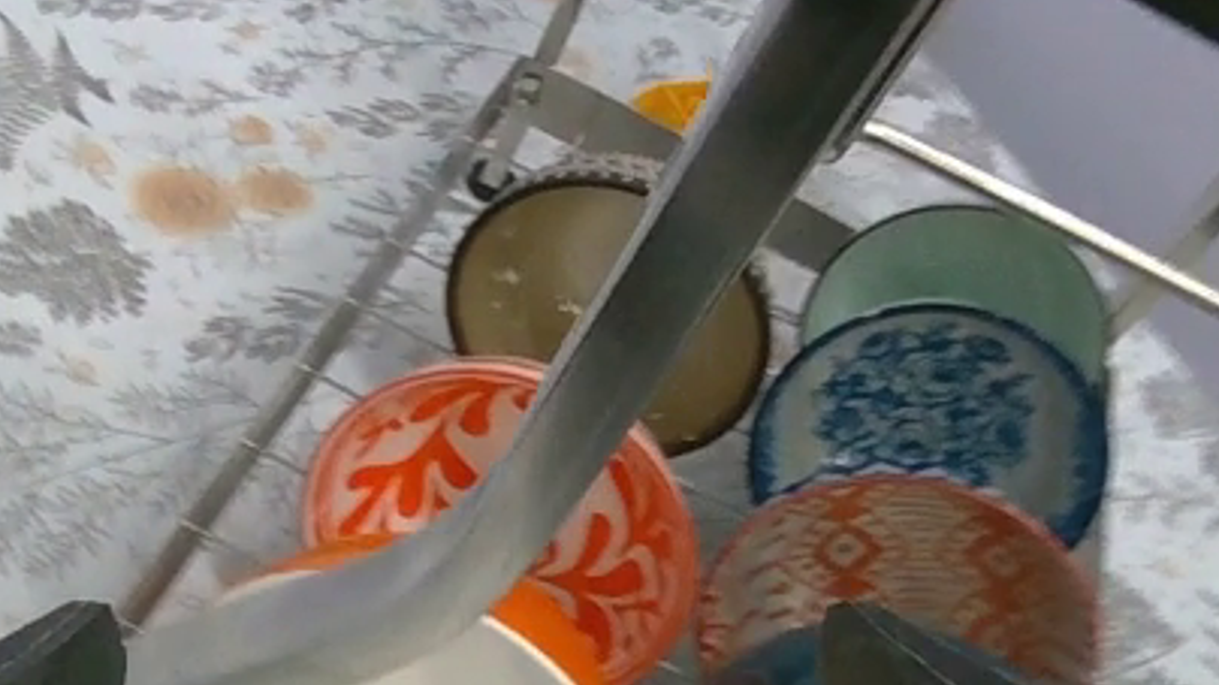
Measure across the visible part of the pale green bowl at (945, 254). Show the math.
True size ≈ 9.8 cm
Opposite edges: (828, 267), (1106, 304)
Size in pixels = √((1106 − 828)² + (304 − 267)²) = 280 px
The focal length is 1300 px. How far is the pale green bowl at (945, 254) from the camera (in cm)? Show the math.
Depth = focal length × true size ÷ size in pixels = 1300 × 9.8 ÷ 280 = 45.5 cm
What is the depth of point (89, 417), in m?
0.456
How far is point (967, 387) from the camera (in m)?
0.462
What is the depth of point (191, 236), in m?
0.523
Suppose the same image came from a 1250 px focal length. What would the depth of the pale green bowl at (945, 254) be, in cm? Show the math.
Depth = focal length × true size ÷ size in pixels = 1250 × 9.8 ÷ 280 = 43.8 cm
